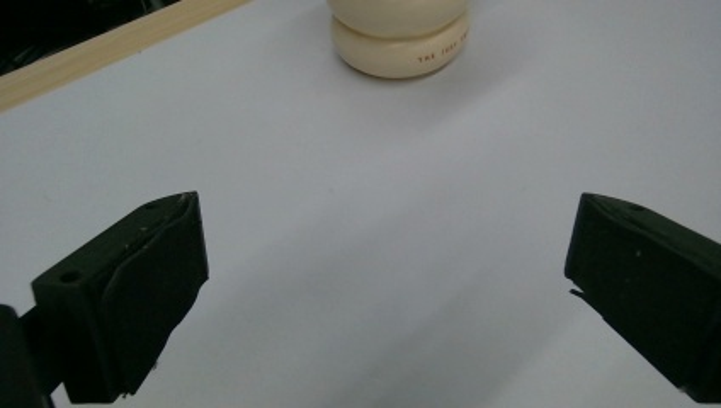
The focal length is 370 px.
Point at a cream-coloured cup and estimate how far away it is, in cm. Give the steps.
Location: (388, 19)
Opposite edges: (337, 18), (456, 18)
Size in the image = 456 − 337 = 119 px
Actual size ≈ 7.8 cm
Depth = focal length × actual size / size in the image = 370 × 7.8 / 119 = 24.3 cm
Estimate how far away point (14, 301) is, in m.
0.199
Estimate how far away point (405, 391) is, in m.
0.161
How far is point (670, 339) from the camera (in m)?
0.067
